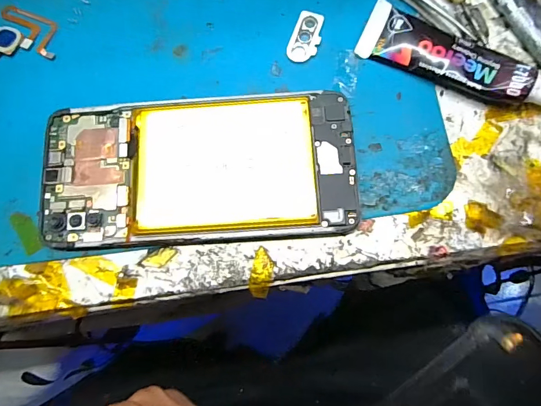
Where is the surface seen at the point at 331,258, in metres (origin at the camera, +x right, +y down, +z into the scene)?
(0.030, 0.027, 0.184)

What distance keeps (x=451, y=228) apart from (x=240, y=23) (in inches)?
6.16

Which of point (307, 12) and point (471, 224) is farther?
point (307, 12)

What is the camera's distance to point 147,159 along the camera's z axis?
0.613ft

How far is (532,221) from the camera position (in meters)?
0.18

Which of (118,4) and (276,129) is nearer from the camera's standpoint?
(276,129)

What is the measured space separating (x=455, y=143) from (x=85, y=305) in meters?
0.20

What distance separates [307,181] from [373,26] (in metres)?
0.09

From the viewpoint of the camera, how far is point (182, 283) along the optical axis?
0.18m

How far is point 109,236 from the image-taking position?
182 mm

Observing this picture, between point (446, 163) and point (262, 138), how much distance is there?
0.09 metres

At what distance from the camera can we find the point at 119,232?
0.601ft

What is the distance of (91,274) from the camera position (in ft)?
0.61

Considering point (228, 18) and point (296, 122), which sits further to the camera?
point (228, 18)

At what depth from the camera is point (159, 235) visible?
18.1 cm

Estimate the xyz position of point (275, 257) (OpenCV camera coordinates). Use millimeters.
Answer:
(2, 26, 184)

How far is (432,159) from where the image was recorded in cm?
19.0

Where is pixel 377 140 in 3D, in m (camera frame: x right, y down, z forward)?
(0.055, -0.032, 0.194)

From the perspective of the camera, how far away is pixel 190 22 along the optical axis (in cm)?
21.3

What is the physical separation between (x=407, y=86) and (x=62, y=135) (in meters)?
0.18
